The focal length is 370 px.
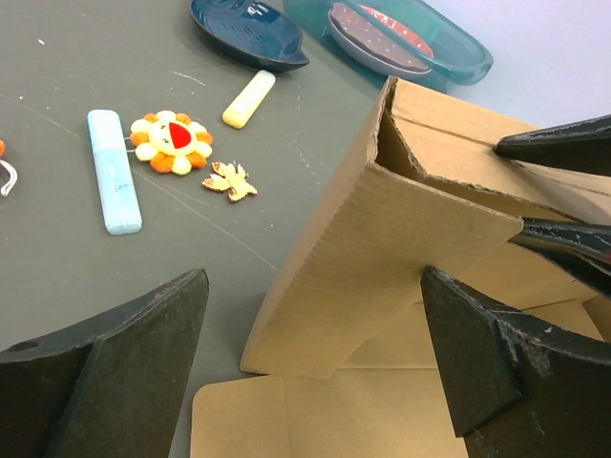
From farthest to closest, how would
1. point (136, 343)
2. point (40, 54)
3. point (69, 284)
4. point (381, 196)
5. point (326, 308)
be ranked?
point (40, 54), point (69, 284), point (326, 308), point (381, 196), point (136, 343)

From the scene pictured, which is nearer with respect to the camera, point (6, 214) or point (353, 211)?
point (353, 211)

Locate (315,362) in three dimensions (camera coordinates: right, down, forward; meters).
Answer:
(0.003, 0.080, 0.224)

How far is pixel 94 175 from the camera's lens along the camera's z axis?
28.5 centimetres

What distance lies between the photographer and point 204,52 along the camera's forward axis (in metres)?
0.454

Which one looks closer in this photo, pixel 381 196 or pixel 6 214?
pixel 381 196

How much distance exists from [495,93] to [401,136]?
2.056ft

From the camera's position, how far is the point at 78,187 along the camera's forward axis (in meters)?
0.273

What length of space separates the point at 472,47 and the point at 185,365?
70.6 centimetres

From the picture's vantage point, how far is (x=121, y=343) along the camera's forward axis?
0.280 feet

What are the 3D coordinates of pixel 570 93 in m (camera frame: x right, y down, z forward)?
(0.413, -0.217, 0.586)

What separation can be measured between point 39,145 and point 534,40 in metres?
0.688

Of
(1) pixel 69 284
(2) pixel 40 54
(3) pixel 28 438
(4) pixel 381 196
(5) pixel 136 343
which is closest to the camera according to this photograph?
(3) pixel 28 438

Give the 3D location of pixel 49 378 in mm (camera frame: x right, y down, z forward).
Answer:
(-44, 25, 63)

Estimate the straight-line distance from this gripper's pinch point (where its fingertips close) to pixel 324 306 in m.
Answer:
0.028

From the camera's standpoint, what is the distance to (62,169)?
27.7cm

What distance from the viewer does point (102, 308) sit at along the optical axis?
22.7 centimetres

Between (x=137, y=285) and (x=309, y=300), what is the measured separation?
137 millimetres

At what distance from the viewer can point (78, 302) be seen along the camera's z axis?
22.4 cm

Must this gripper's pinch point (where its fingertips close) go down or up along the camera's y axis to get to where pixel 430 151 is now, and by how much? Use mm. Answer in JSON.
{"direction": "up", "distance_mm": 48}

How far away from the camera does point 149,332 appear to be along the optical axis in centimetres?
9.9

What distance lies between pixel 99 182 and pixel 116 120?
6.7 centimetres

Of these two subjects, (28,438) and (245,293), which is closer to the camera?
(28,438)

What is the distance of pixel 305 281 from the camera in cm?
15.8

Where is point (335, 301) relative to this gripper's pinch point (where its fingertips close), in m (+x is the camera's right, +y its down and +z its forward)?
(0.010, 0.013, 0.019)

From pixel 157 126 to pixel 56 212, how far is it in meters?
0.106

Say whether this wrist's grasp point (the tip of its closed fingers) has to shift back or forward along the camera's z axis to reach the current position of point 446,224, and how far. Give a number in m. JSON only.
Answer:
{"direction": "back", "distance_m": 0.025}
